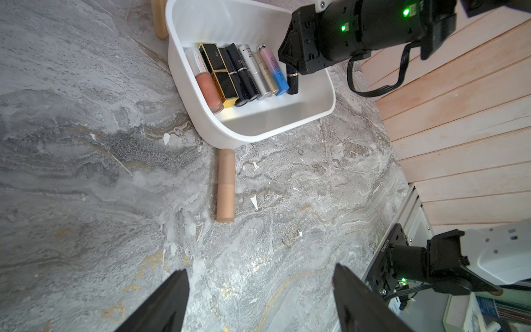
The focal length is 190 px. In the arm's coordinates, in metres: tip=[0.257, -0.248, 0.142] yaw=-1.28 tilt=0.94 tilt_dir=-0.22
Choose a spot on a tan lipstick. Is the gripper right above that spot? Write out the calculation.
Tan lipstick: pixel (225, 186)
Going straight down, the gripper lands at: (194, 255)
Offset right in the image: about 0.022 m
Offset up in the image: about 0.067 m
Image right, in the arm's axes = (cos(yaw), sin(yaw)) = (cos(-1.28), sin(-1.28)) = (0.287, -0.958)
Image up, in the arm's axes = (-sin(yaw), cos(yaw)) = (0.958, 0.287)
Move = offset right * image right + offset up * image up = 0.022 * (0.287, -0.958) + 0.067 * (0.958, 0.287) = (0.071, -0.002) m
New position = tip + move = (0.257, -0.248) + (0.071, -0.002) = (0.328, -0.250) m
Length of the move = sqrt(0.071^2 + (-0.002)^2) = 0.071 m
Lined up (within 0.02 m)? 0.071 >= 0.02, so no
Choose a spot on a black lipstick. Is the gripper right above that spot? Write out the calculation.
Black lipstick: pixel (293, 83)
Going straight down, the gripper lands at: (194, 255)
Offset right in the image: about 0.126 m
Offset up in the image: about 0.241 m
Image right, in the arm's axes = (cos(yaw), sin(yaw)) = (cos(-1.28), sin(-1.28)) = (0.287, -0.958)
Image up, in the arm's axes = (-sin(yaw), cos(yaw)) = (0.958, 0.287)
Move = offset right * image right + offset up * image up = 0.126 * (0.287, -0.958) + 0.241 * (0.958, 0.287) = (0.267, -0.052) m
New position = tip + move = (0.257, -0.248) + (0.267, -0.052) = (0.524, -0.300) m
Length of the move = sqrt(0.267^2 + (-0.052)^2) = 0.272 m
Lined up (within 0.02 m)? 0.272 >= 0.02, so no
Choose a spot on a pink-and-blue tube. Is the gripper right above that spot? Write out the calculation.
Pink-and-blue tube: pixel (277, 74)
Going straight down, the gripper lands at: (194, 255)
Offset right in the image: about 0.093 m
Offset up in the image: about 0.241 m
Image right, in the arm's axes = (cos(yaw), sin(yaw)) = (cos(-1.28), sin(-1.28)) = (0.287, -0.958)
Image up, in the arm's axes = (-sin(yaw), cos(yaw)) = (0.958, 0.287)
Move = offset right * image right + offset up * image up = 0.093 * (0.287, -0.958) + 0.241 * (0.958, 0.287) = (0.258, -0.020) m
New position = tip + move = (0.257, -0.248) + (0.258, -0.020) = (0.515, -0.268) m
Length of the move = sqrt(0.258^2 + (-0.020)^2) = 0.259 m
Lined up (within 0.02 m)? 0.259 >= 0.02, so no
